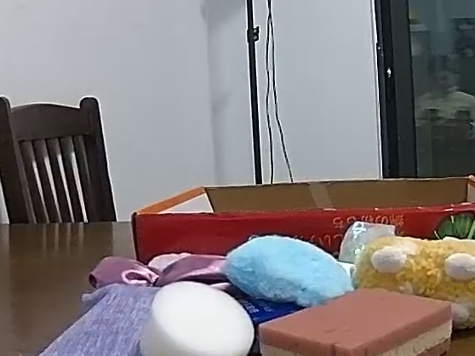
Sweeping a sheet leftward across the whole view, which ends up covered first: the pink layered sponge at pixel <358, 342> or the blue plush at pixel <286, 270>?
the pink layered sponge

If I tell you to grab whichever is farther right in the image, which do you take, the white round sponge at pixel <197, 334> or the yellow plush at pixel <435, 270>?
the yellow plush

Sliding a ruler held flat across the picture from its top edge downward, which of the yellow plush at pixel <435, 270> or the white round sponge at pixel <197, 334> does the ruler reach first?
the yellow plush

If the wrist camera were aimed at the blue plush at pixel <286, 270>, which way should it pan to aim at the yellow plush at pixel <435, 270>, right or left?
right

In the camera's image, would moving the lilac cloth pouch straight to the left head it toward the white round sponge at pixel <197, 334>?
no

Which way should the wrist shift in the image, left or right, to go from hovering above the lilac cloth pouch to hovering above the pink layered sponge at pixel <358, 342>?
right

